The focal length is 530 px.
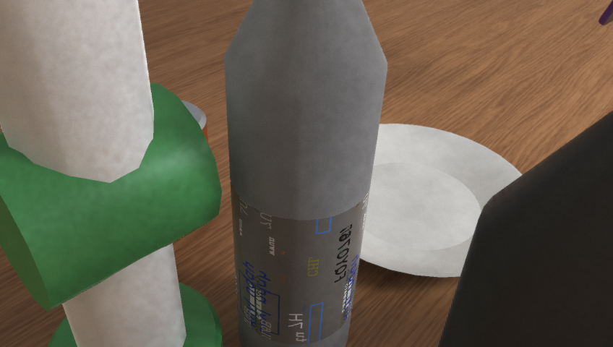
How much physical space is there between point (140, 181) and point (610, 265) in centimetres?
20.1

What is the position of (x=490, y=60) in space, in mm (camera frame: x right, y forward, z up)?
(299, 858, 184)

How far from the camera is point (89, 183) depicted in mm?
244

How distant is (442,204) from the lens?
0.551 meters

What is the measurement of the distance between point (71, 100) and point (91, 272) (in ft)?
0.280

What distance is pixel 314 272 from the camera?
32.4 cm

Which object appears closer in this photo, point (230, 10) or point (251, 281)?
point (251, 281)

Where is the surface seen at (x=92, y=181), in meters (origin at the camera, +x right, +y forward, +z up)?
(-0.099, 0.245, -0.004)

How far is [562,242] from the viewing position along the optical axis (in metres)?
0.148

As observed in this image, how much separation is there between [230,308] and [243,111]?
223 mm

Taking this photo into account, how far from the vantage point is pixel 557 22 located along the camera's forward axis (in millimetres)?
1011

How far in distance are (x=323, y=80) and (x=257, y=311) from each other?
17.9cm

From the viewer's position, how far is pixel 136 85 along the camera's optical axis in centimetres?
24.1

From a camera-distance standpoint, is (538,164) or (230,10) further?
(230,10)

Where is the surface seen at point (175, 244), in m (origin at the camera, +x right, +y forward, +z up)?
(-0.122, 0.493, -0.066)

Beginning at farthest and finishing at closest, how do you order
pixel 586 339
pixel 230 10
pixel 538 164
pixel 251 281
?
pixel 230 10
pixel 251 281
pixel 538 164
pixel 586 339

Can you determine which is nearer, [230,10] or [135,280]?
[135,280]

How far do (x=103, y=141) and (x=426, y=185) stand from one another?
0.407m

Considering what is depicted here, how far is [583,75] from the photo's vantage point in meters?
0.827

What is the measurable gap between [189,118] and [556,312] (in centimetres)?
19.9

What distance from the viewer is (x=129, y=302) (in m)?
0.299

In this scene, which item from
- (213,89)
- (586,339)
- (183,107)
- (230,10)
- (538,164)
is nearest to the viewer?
(586,339)

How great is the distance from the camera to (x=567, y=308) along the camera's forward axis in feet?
0.477
